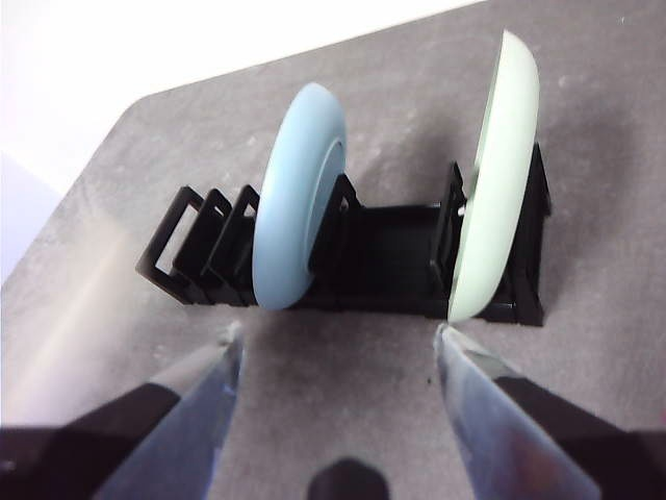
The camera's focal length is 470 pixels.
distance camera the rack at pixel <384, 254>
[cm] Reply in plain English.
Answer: Close to 46.2 centimeters.
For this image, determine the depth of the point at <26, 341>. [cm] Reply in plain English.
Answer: I'd estimate 66.4 centimeters.
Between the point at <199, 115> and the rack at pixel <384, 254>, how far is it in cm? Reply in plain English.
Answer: About 51.8 centimeters apart.
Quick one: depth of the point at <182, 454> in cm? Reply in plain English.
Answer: The camera is 9.2 centimeters from the point at <182, 454>.
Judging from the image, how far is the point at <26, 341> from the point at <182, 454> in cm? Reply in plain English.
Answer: ~71.1 centimeters
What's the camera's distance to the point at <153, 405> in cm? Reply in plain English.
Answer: The camera is 8.6 centimeters from the point at <153, 405>.
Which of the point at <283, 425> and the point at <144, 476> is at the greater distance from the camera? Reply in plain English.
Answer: That would be the point at <283, 425>.
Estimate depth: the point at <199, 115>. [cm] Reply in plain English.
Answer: 81.9 centimeters.
